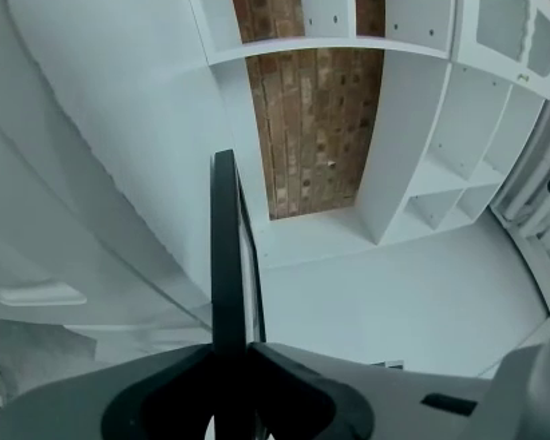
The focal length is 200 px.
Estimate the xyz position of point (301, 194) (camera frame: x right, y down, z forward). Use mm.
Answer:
(131, -124, 994)

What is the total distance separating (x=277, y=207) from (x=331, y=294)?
493 millimetres

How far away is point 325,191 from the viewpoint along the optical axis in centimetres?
101.3

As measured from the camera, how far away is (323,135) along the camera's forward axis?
0.779m

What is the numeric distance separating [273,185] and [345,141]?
0.358 metres

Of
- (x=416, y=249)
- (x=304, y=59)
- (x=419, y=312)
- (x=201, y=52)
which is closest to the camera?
(x=201, y=52)

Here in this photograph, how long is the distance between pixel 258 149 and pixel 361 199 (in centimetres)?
52.7

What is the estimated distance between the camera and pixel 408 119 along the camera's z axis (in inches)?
20.61

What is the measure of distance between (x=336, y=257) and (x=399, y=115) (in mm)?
557

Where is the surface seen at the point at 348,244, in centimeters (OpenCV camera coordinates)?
(31.7, 10.0, 86.1)

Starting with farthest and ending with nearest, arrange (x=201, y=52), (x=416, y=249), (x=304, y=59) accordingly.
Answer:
(x=416, y=249), (x=304, y=59), (x=201, y=52)

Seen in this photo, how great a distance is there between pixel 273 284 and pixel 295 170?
48.7 cm

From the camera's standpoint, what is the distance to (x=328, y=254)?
0.835 m

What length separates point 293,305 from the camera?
728 mm

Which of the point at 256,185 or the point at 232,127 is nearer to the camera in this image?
the point at 232,127

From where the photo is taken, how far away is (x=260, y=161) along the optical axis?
2.308 ft

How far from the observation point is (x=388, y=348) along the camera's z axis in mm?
639

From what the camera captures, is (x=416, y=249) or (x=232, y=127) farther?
(x=416, y=249)

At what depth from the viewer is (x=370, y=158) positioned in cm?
77.7

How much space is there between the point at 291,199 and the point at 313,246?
270 millimetres

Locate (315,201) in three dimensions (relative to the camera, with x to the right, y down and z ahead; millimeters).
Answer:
(206, -96, 1048)

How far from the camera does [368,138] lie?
2.686 ft

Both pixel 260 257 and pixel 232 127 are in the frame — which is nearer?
pixel 232 127
